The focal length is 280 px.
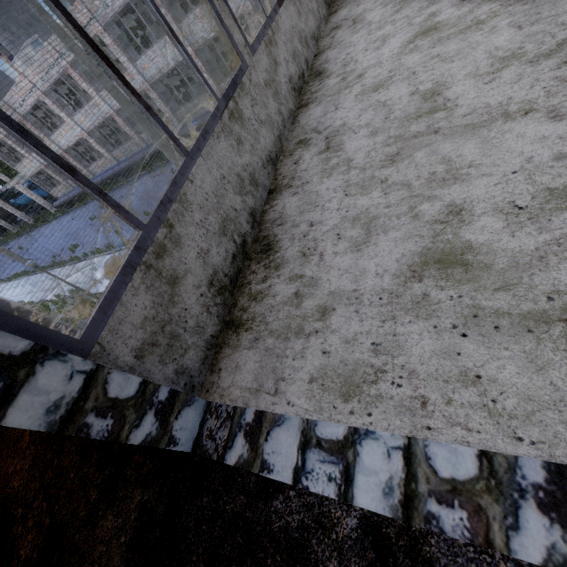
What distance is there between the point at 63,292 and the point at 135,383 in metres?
21.6

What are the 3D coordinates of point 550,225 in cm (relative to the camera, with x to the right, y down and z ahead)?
(133, -29, 141)

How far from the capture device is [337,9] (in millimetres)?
5059

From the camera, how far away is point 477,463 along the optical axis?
1.08 m

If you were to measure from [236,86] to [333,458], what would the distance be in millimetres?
3042

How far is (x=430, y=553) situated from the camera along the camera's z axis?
102cm

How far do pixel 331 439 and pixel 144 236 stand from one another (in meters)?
1.54

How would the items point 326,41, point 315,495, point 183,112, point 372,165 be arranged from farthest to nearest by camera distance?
point 183,112
point 326,41
point 372,165
point 315,495

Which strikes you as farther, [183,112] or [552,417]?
[183,112]

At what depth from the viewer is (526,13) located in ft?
7.77

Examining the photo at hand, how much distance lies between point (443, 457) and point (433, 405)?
7.9 inches

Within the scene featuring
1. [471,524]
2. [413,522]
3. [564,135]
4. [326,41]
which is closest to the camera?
[471,524]

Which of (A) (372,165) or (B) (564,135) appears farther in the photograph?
(A) (372,165)

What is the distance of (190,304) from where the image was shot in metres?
1.96

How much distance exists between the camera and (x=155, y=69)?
739 inches

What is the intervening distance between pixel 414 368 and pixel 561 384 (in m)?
0.52

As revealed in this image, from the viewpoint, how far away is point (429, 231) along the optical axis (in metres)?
1.74

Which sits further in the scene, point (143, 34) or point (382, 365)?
point (143, 34)

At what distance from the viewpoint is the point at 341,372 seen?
1.55 meters

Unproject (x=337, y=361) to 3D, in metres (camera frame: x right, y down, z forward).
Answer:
(0.31, 0.44, 1.59)

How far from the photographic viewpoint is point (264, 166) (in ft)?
9.59

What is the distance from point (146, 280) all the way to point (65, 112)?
3065 centimetres

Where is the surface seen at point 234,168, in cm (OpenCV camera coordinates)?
(-43, -101, 251)
